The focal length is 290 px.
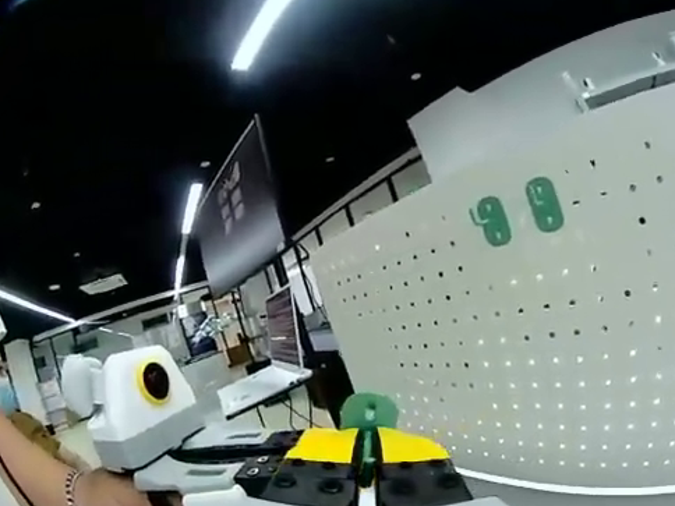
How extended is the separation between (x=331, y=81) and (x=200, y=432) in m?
2.67

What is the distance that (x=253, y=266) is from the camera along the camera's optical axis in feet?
2.44

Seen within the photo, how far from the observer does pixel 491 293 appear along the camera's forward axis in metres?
0.25

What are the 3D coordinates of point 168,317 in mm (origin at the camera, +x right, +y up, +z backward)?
(-3110, -1058, -4643)

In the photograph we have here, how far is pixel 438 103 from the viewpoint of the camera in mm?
2678

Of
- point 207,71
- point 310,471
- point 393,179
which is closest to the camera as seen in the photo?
point 310,471

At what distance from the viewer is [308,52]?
1886 millimetres

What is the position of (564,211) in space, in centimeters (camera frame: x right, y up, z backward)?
(17.5, 3.9, -18.0)

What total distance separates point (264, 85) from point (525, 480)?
104.59 inches

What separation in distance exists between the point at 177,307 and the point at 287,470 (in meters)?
5.52

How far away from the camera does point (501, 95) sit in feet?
7.29

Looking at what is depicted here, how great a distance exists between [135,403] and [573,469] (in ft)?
1.27

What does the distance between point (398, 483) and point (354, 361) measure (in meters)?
0.41

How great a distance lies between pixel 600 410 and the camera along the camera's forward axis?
15.4cm

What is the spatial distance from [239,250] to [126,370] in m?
0.70

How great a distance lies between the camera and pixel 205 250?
103.6cm

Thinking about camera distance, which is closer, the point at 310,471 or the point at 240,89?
the point at 310,471

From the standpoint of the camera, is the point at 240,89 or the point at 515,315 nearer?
the point at 515,315

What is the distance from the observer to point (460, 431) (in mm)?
293

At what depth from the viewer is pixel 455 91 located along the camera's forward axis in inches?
99.18

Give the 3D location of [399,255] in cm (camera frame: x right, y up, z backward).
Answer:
(7.1, -0.3, -33.4)

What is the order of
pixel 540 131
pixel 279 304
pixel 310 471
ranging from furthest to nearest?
pixel 540 131 > pixel 279 304 > pixel 310 471

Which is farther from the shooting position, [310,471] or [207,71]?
[207,71]
